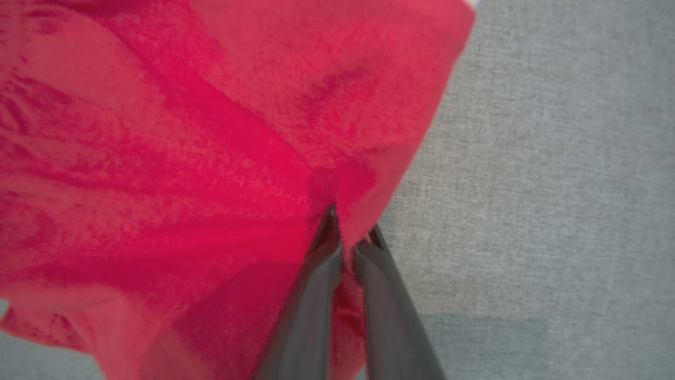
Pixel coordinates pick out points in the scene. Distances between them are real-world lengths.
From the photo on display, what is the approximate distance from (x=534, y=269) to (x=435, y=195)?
0.172ft

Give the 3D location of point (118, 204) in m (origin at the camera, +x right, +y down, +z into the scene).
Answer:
(-0.086, 0.006, 0.100)

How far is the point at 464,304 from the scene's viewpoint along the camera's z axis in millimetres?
106

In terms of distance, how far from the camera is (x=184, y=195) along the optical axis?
0.101 m

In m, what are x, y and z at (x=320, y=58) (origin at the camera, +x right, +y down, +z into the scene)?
(-0.006, -0.049, 0.098)

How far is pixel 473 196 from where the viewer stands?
0.106m

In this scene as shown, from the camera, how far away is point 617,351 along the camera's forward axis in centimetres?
10.9

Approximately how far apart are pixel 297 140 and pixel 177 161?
47 millimetres

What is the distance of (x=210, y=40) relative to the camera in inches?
3.90

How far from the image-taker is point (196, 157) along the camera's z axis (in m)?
0.101

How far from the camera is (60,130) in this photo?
9.7 cm

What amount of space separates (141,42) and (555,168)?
0.175 meters

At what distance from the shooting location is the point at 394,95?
0.322 ft

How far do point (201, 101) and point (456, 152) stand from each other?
104 millimetres

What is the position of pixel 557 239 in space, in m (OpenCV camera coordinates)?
(0.093, 0.021, 0.107)

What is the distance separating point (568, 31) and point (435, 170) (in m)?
0.088

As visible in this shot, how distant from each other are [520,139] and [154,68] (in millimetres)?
150

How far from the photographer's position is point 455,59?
0.106 meters
